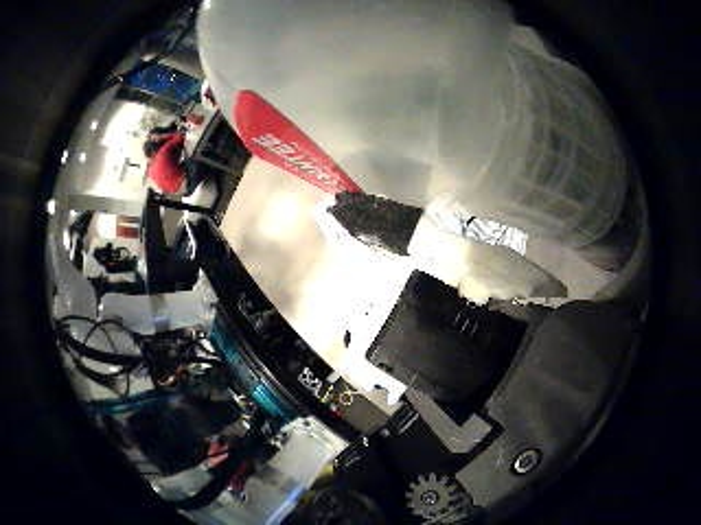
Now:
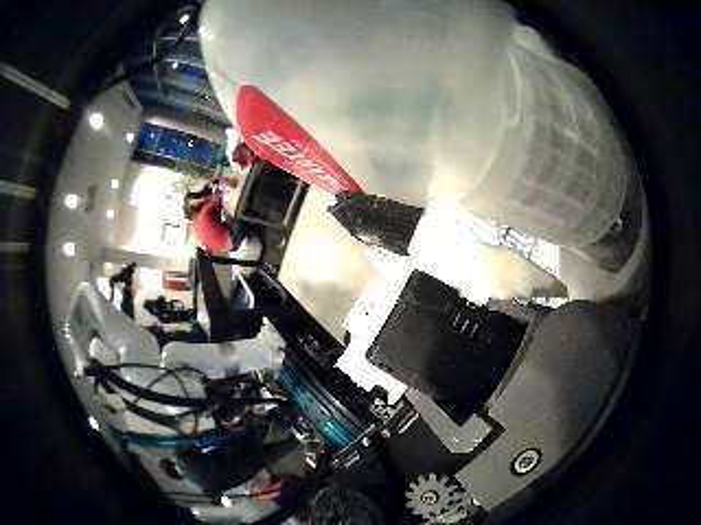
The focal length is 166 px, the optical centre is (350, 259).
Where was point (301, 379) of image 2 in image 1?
[231, 339]
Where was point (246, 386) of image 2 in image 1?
[181, 343]
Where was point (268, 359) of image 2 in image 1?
[199, 315]
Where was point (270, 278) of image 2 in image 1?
[216, 227]
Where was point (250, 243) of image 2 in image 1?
[206, 189]
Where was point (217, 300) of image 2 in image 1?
[159, 248]
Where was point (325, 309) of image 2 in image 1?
[261, 266]
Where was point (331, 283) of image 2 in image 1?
[271, 238]
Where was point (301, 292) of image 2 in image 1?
[240, 244]
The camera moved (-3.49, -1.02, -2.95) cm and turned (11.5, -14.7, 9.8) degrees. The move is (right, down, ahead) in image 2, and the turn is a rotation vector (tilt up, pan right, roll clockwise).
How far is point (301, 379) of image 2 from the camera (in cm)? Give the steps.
Same point in image 1: (231, 339)
Lens distortion: too large to triangulate
Depth by eye ≈ 37.3 cm
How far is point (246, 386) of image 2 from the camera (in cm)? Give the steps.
Same point in image 1: (181, 343)
Lens distortion: too large to triangulate
Depth by eye ≈ 43.6 cm
